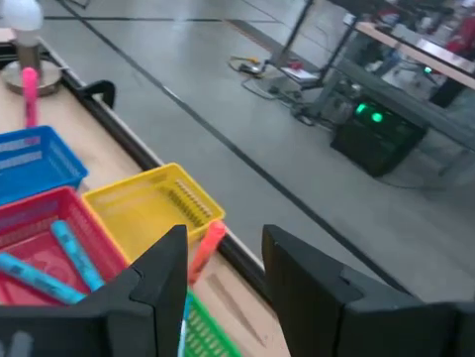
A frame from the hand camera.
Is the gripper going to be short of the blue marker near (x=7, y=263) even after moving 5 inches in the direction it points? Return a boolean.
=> true
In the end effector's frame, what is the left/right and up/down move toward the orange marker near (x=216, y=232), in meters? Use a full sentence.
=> The in-plane displacement from the gripper axis to the orange marker near (x=216, y=232) amounts to 0.011 meters right and 0.106 meters down.
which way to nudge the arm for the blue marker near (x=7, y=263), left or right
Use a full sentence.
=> To grasp the blue marker near (x=7, y=263), the jaws have to slide left.
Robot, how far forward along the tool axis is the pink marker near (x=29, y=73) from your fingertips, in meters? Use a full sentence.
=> The remaining forward travel before the fingers are even with the pink marker near (x=29, y=73) is 0.349 meters.
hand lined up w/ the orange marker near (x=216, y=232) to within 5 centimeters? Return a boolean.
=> false
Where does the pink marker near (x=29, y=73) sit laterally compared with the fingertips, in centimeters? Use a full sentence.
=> The left-right offset of the pink marker near (x=29, y=73) with respect to the end effector is 23.1 centimeters left.
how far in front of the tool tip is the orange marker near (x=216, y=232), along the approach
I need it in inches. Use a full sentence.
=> Along where the gripper points, the separation between its tips and the orange marker near (x=216, y=232) is 7.3 inches.
